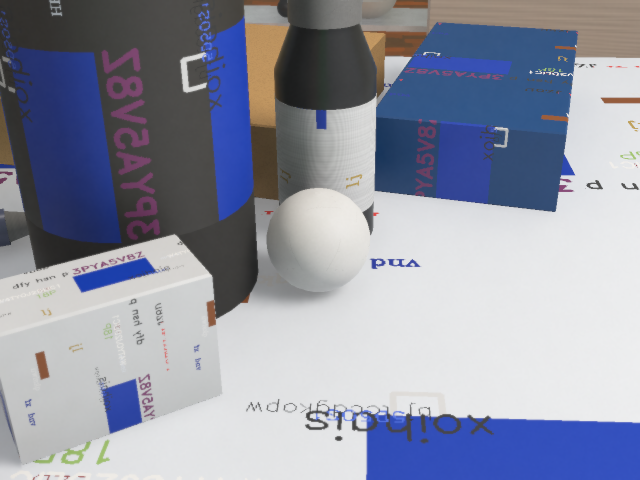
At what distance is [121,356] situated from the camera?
24.7 cm

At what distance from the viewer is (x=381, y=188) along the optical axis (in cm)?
40.9

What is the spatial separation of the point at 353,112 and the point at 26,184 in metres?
0.128

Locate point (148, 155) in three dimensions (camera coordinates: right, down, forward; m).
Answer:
(-0.056, -0.028, 0.270)

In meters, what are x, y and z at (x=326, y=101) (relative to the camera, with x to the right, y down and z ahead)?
(0.003, -0.055, 0.327)

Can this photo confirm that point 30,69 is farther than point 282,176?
No

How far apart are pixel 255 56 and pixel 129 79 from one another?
0.775 ft

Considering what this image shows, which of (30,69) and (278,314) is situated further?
(278,314)

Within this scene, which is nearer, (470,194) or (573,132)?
(470,194)

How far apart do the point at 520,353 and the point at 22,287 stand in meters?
0.169

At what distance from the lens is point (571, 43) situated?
49.7 centimetres

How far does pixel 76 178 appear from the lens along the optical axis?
0.896ft

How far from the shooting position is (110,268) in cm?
25.4

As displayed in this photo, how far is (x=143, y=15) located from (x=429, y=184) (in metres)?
0.189

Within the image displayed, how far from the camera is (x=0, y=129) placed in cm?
43.5

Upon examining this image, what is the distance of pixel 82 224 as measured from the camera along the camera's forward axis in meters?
0.282

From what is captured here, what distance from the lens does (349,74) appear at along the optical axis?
1.066 ft

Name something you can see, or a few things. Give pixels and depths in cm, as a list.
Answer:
- box [105,345]: 24.2 cm
